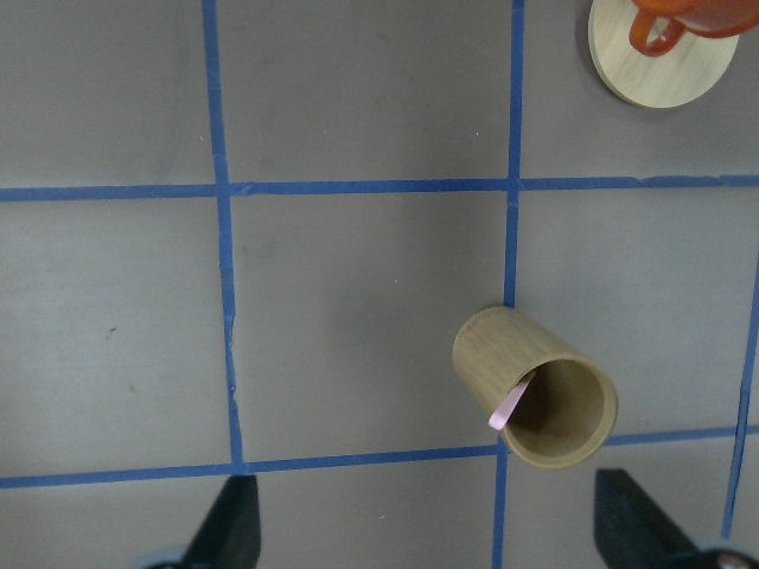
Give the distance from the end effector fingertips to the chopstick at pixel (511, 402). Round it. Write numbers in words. Twenty-two centimetres
